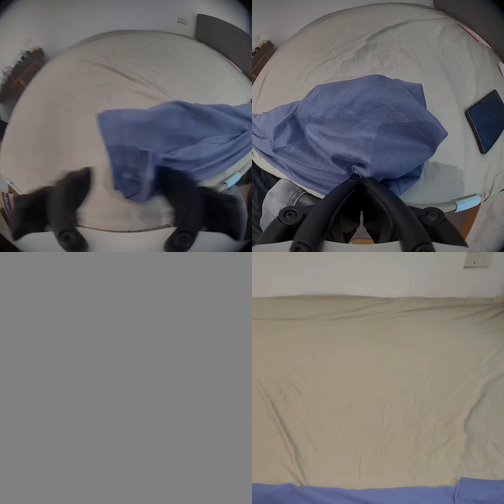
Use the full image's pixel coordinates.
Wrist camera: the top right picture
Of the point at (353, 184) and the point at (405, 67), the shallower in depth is the point at (353, 184).
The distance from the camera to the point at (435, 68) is 16.1 cm.
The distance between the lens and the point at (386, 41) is 20.1 cm.
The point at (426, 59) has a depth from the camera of 17.0 cm.
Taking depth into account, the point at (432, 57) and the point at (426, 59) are 2.2 cm apart.
